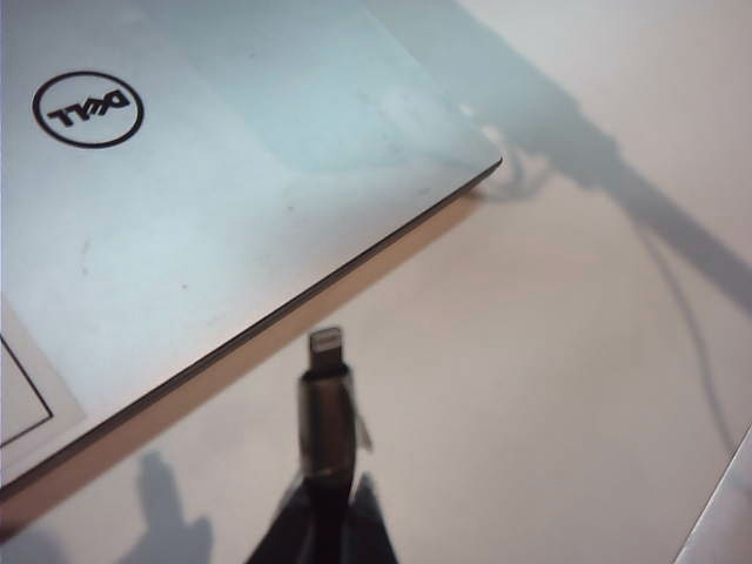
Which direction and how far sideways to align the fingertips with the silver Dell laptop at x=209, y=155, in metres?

0.067 metres left

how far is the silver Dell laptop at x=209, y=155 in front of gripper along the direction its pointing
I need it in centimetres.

Approx. 16.0 centimetres

